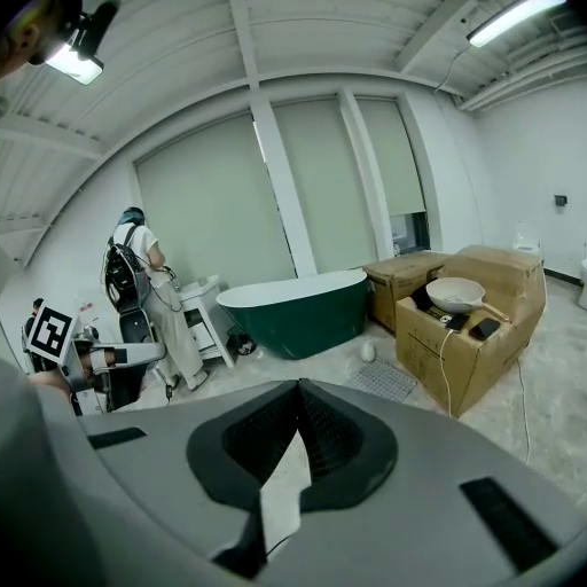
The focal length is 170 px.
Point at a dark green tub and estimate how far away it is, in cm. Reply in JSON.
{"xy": [302, 317], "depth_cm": 122.1}
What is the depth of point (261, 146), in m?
1.393
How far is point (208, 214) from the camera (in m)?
1.653
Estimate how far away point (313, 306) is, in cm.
121.3
